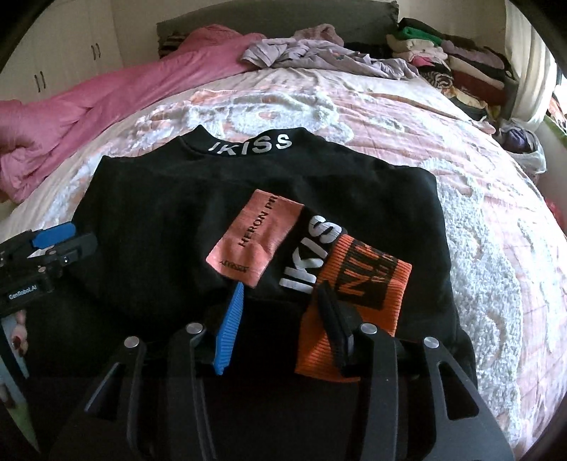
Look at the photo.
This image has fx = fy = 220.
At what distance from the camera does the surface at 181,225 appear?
14.4 cm
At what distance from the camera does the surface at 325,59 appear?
61.4 cm
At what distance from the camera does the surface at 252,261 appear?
12.8 cm
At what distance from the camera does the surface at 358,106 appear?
34.5 cm
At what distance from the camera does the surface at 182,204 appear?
15.8 cm
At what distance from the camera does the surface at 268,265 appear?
12.7 cm
